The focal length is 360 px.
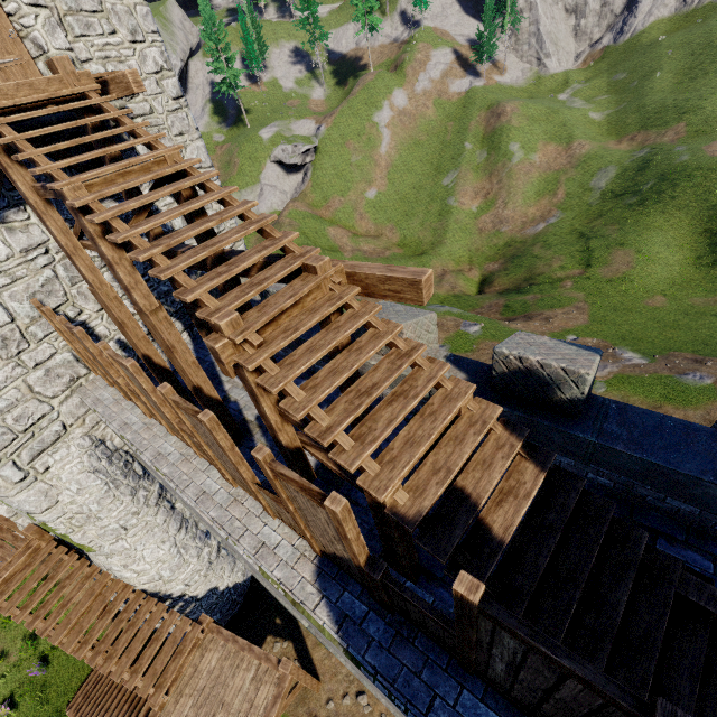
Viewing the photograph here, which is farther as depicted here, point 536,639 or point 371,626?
point 371,626

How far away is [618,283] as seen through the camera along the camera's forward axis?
3300cm

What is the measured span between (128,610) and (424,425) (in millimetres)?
11604

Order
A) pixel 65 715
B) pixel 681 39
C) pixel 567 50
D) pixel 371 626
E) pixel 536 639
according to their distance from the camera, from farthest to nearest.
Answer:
pixel 567 50 > pixel 681 39 > pixel 65 715 > pixel 371 626 > pixel 536 639

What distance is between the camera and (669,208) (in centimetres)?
3622

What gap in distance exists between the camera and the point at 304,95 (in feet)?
211

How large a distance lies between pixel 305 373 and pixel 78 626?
9.38 metres

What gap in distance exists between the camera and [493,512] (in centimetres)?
369

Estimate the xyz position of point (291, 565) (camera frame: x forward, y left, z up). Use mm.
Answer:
(4668, 868, -2691)

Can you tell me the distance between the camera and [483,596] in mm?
2246

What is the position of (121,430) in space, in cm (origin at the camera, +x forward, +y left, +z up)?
(732, 484, -147)

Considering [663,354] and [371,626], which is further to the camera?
[663,354]

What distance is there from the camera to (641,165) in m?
41.0

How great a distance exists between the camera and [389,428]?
380cm

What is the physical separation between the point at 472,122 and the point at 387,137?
509 inches

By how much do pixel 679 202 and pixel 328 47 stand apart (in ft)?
213

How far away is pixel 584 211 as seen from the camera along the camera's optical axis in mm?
42344

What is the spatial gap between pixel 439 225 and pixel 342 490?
4839 cm

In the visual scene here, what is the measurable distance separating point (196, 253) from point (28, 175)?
12.2 feet

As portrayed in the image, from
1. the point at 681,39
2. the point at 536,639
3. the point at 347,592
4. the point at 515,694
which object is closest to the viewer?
the point at 536,639

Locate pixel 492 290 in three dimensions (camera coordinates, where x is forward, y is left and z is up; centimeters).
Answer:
(4053, -1514, 766)

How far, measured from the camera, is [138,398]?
23.0ft
